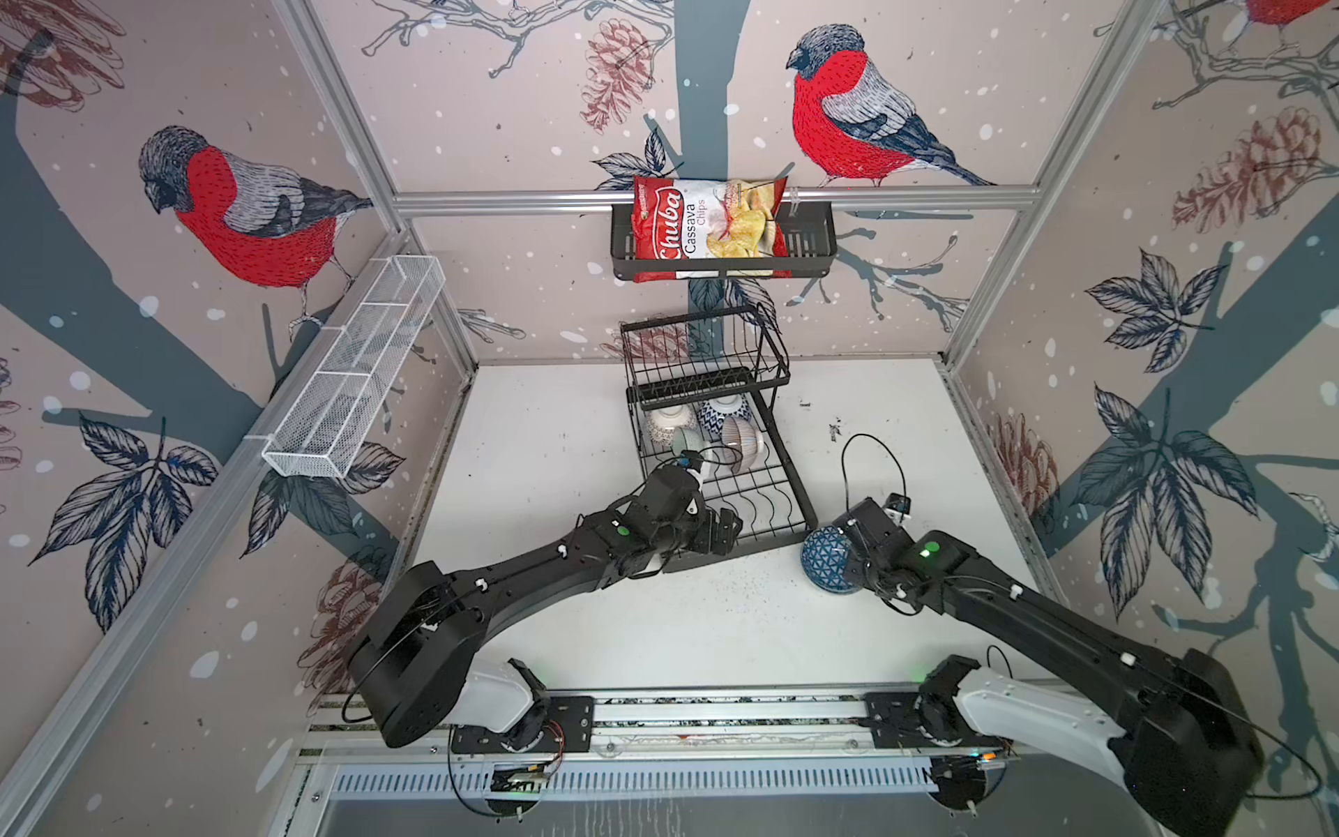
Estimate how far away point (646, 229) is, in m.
0.899
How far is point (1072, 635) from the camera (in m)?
0.471
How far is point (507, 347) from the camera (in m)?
1.245
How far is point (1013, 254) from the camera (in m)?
1.018
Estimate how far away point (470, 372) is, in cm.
126.3
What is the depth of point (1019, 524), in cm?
100.6
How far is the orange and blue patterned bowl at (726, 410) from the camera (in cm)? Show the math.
True size ≈ 10.9 cm
Edges: (703, 422), (749, 399)
Apparent size = √((749 - 703)² + (422 - 399)²) = 51 px
Focal length ≈ 510 px
Depth = focal length × true size / apparent size = 510 × 10.9 / 51 = 109.0 cm
